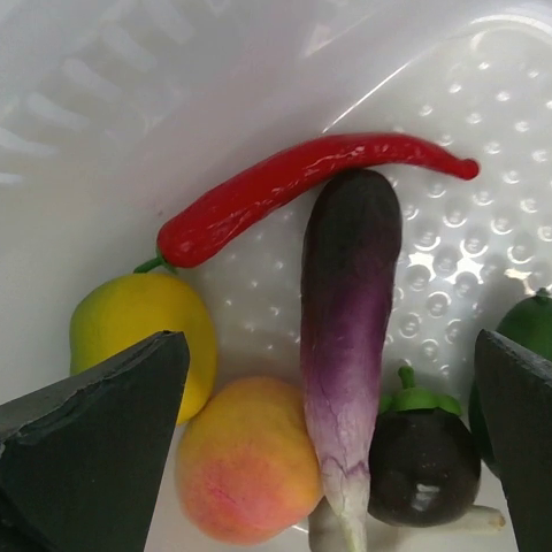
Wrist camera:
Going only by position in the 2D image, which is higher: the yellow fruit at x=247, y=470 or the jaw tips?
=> the jaw tips
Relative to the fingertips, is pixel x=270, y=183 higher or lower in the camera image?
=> higher
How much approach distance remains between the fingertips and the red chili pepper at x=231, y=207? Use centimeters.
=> 9.7
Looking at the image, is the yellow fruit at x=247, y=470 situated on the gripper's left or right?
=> left
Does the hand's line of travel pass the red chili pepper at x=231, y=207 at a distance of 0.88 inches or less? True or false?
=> false
